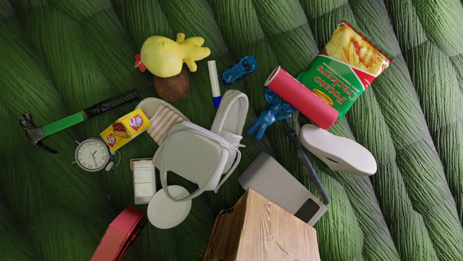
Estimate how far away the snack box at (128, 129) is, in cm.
89.1
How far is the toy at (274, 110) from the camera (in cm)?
97.0
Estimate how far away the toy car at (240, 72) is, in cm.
96.3
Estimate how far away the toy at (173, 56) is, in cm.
90.6
